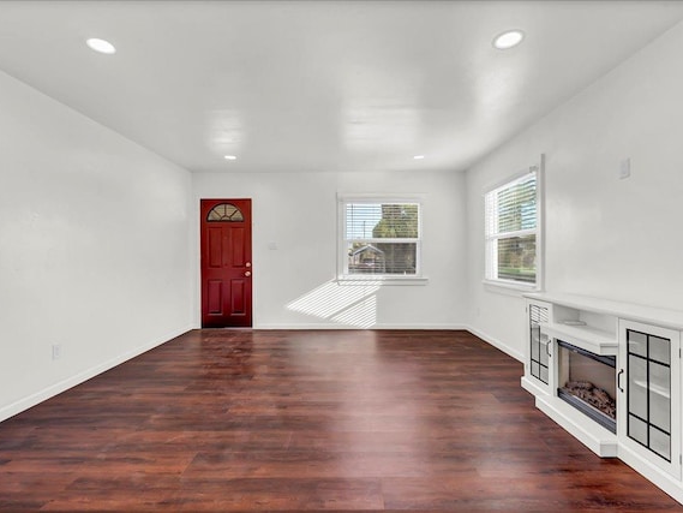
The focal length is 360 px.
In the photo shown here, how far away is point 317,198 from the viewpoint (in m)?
5.69

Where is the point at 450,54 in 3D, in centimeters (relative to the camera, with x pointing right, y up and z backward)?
(72, 132, -236)

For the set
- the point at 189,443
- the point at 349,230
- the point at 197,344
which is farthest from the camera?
the point at 349,230

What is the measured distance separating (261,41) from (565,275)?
3.06 meters

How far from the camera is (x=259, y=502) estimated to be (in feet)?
5.66

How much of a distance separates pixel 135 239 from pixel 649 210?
482 cm

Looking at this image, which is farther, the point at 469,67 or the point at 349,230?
the point at 349,230

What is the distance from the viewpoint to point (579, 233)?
9.91 ft

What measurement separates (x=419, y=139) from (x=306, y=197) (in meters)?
2.20

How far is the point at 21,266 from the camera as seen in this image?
272 centimetres

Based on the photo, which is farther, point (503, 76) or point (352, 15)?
point (503, 76)

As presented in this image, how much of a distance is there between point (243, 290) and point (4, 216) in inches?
133

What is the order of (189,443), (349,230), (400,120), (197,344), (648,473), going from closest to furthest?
(648,473), (189,443), (400,120), (197,344), (349,230)

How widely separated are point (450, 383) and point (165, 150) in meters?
4.29

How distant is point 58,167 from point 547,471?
4.25 meters

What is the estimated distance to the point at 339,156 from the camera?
188 inches

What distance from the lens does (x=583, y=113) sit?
9.62ft

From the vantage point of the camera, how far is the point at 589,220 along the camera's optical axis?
2.88 metres

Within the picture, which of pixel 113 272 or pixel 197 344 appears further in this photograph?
pixel 197 344

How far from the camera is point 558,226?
3315mm

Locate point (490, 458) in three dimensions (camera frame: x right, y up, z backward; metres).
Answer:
(0.87, -1.18, -2.11)

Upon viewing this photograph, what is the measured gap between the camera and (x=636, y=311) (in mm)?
2073

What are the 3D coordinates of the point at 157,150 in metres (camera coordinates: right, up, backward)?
(-2.34, 1.35, -4.53)
